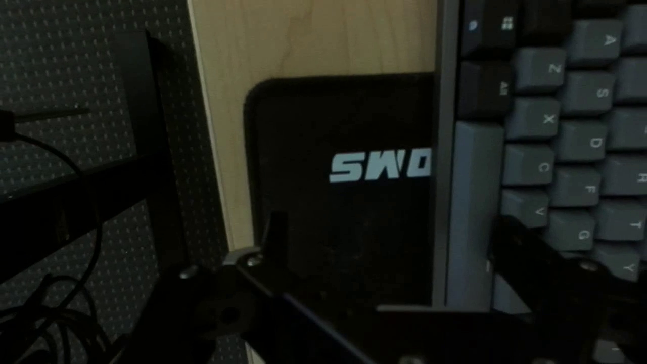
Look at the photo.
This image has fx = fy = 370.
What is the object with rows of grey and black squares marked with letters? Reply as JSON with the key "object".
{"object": "keyboard"}

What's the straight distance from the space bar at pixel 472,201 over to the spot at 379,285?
The distance separating the space bar at pixel 472,201 and the spot at 379,285 is roughly 0.065 m.

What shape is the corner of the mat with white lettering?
Rounded

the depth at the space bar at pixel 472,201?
The z-distance from the camera to the space bar at pixel 472,201 is 0.154 m.

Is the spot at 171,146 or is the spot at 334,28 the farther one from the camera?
Of the spot at 171,146 and the spot at 334,28, the more remote from the camera is the spot at 171,146.

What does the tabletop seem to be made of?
It seems to be made of light-coloured wood or a wood-look board.

